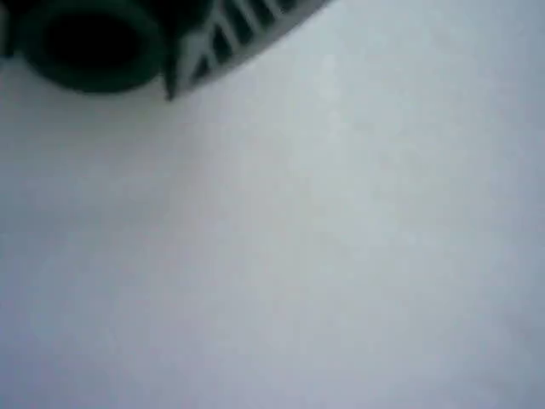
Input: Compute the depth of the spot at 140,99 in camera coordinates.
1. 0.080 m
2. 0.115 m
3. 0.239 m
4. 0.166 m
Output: 2
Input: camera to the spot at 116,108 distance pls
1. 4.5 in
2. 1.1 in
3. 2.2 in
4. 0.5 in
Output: 1
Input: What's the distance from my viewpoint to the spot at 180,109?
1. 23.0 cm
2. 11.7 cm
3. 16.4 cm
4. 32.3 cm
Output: 2
